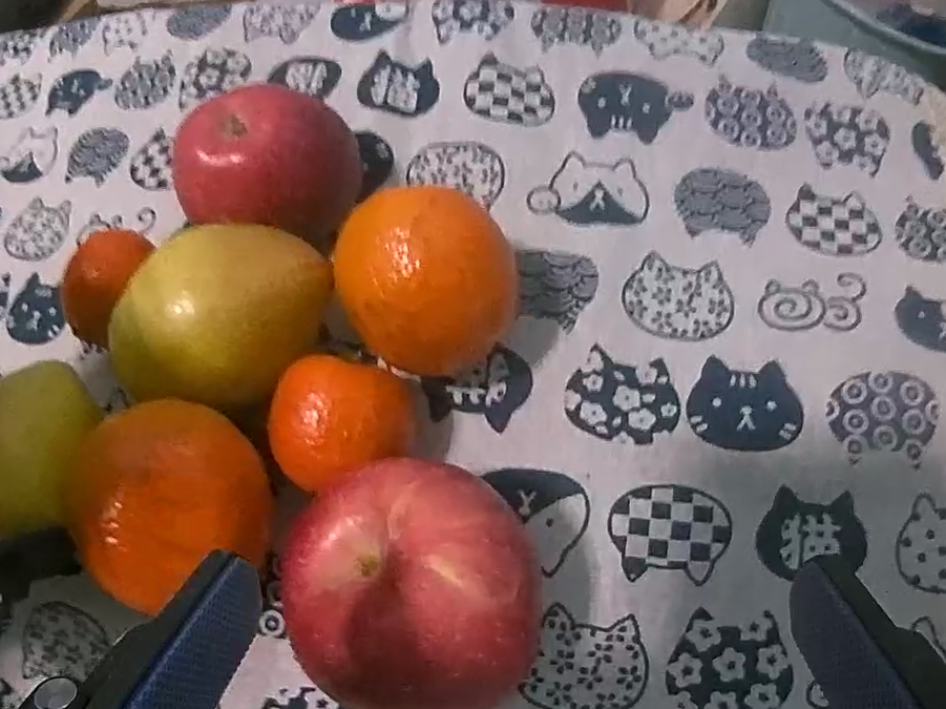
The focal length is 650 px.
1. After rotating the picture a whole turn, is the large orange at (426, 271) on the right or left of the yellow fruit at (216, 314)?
Right
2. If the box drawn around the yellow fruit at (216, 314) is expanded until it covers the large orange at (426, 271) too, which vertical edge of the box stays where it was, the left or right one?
Left
